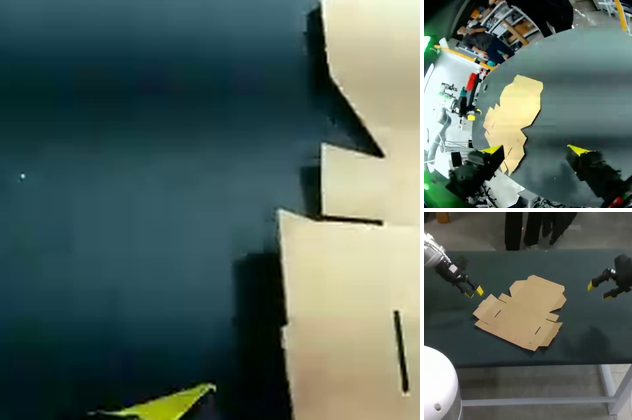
| depth reading for the spot at pixel column 282, row 217 | 17 cm. |
| the spot at pixel column 327, row 0 depth (from camera) | 24 cm. |
| distance from camera to the spot at pixel column 353, row 236 | 20 cm. |
| camera depth of the spot at pixel column 36, row 306 | 15 cm. |
| distance camera to the spot at pixel column 202, row 351 | 16 cm. |
| depth to the spot at pixel column 177, row 349 | 16 cm. |
